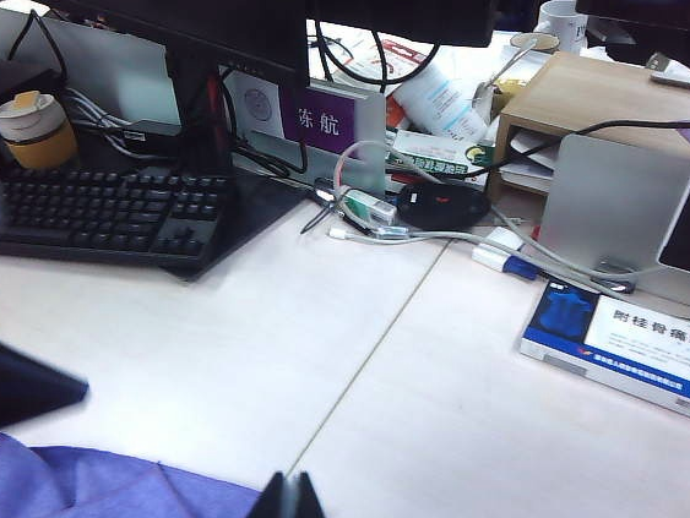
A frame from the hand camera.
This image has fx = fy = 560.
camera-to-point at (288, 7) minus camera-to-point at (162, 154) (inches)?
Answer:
-15.7
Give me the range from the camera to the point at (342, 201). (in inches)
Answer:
28.4
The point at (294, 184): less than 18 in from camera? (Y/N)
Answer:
N.
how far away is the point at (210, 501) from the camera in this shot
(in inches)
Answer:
17.6
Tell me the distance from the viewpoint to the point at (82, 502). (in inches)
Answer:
17.3
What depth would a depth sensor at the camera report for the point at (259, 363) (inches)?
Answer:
22.0
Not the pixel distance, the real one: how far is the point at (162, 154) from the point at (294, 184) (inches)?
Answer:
8.2
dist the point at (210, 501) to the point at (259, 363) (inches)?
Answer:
5.7
